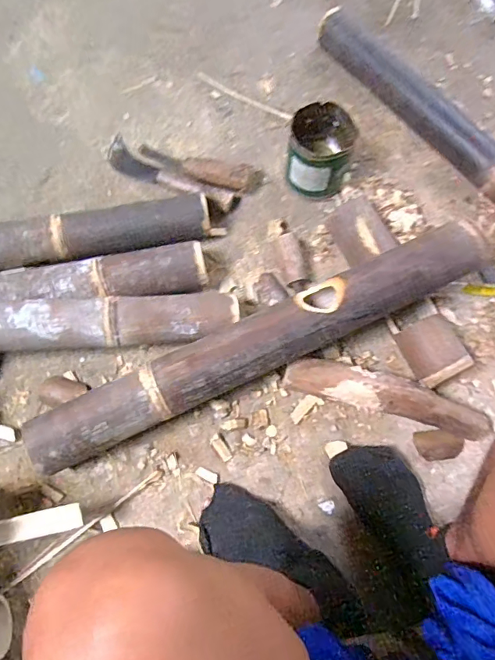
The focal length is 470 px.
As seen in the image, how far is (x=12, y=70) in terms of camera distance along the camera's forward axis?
82.0 cm

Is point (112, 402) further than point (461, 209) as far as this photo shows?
No

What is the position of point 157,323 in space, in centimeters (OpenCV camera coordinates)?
(-12.4, -0.9, 63.9)

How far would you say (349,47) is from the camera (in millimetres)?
793

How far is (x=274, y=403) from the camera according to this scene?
27.38 inches

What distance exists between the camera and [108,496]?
25.80 inches

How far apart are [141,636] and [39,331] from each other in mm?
455

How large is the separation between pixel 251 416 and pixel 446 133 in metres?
0.561

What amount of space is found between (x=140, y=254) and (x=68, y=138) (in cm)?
28.8

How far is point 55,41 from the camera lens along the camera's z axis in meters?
0.826

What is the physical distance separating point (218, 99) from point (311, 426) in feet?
1.909

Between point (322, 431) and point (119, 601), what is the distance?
48.3 centimetres

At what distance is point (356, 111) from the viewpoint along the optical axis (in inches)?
32.50

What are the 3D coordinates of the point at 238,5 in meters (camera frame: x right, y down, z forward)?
(-0.017, -0.605, 0.868)

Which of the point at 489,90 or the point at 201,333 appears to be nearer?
the point at 201,333

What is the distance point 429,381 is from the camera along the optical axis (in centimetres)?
65.8

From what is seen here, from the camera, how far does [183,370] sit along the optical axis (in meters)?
0.605

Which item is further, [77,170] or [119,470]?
[77,170]

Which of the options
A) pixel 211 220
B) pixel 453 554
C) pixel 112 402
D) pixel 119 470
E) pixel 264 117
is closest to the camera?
pixel 453 554

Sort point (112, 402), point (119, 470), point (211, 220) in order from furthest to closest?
point (211, 220)
point (119, 470)
point (112, 402)

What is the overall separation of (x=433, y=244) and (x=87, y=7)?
0.750m

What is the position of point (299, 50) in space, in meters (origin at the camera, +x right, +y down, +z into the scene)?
(0.095, -0.510, 0.848)

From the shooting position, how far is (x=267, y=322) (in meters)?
0.615
